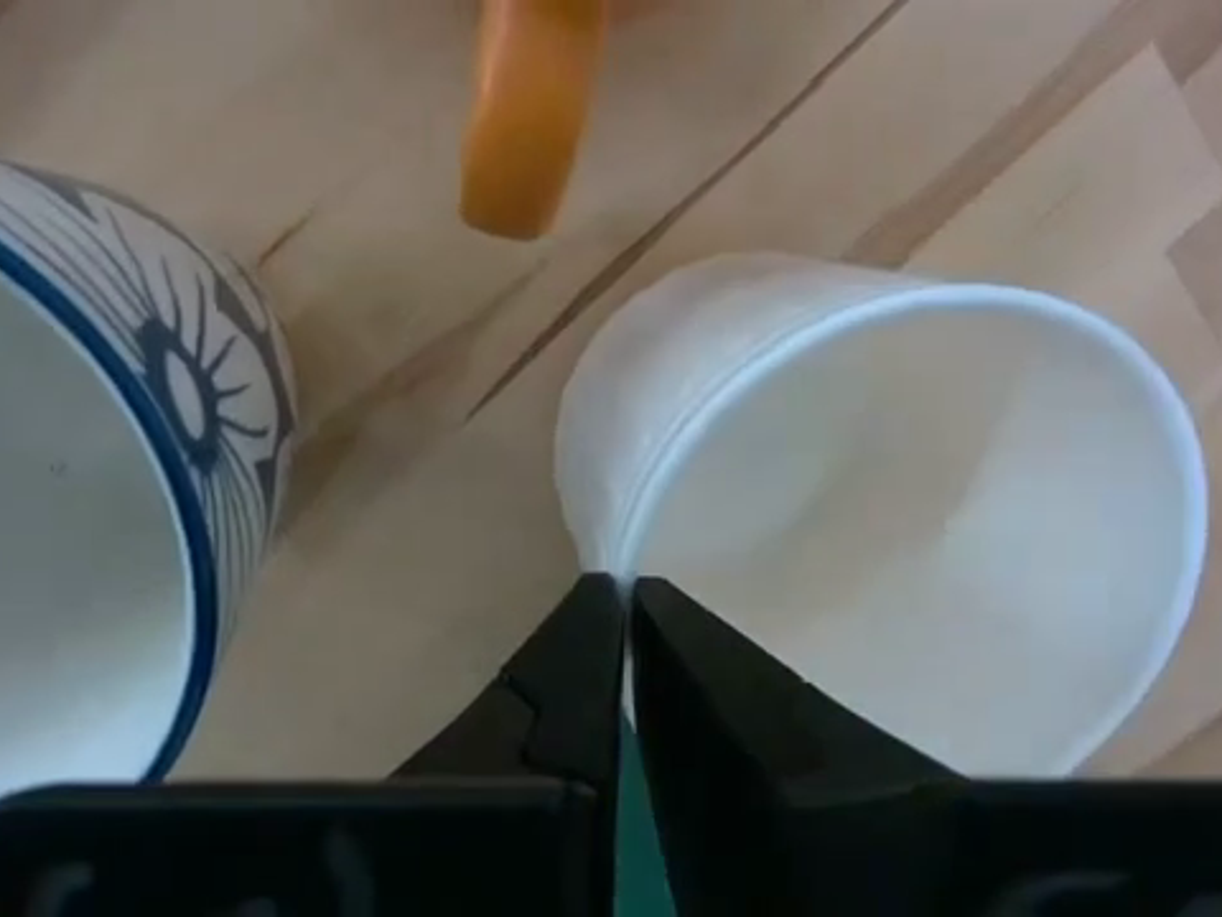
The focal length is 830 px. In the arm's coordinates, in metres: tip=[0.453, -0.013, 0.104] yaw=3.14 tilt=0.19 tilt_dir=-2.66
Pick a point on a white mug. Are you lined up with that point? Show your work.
White mug: at (899, 510)
Going straight down, the gripper lands at: (530, 451)
Error right in the image ≈ 0.070 m
Error up in the image ≈ -0.005 m
Image right, in the arm's axes = (cos(yaw), sin(yaw)) = (cos(3.14), sin(3.14)) = (-1.000, 0.002)
Image up, in the arm's axes = (-sin(yaw), cos(yaw)) = (-0.002, -1.000)
Move = error right · image right + error up · image up = 0.070 · (-1.000, 0.002) + (-0.005) · (-0.002, -1.000) = (-0.070, 0.005) m
Goal = tip + move = (0.453, -0.013) + (-0.070, 0.005) = (0.383, -0.008) m
Length of the move = √((-0.070)² + 0.005²) = 0.070 m
Lined up (within 0.02 m)? 0.070 ≥ 0.02, so no
